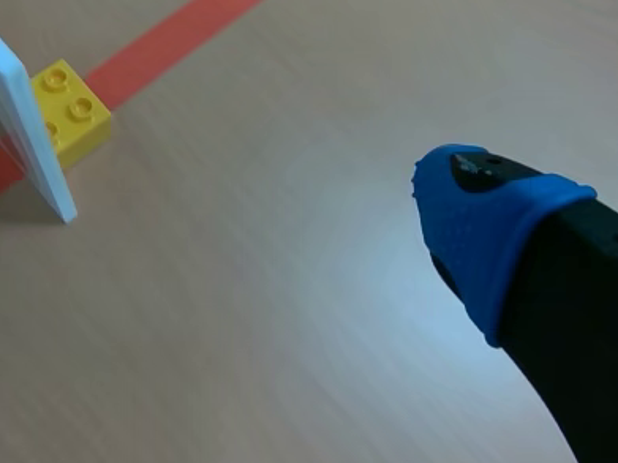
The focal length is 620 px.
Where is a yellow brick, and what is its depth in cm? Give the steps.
Location: (76, 119)
Edge pixels: (41, 73), (92, 149)
Apparent size = sqrt((92 - 41)^2 + (149 - 73)^2) = 92 px
Physical size ≈ 3.6 cm
Depth = focal length * physical size / apparent size = 620 * 3.6 / 92 = 24.3 cm
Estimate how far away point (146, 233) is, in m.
0.247
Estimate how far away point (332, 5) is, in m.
0.290
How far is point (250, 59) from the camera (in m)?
0.276
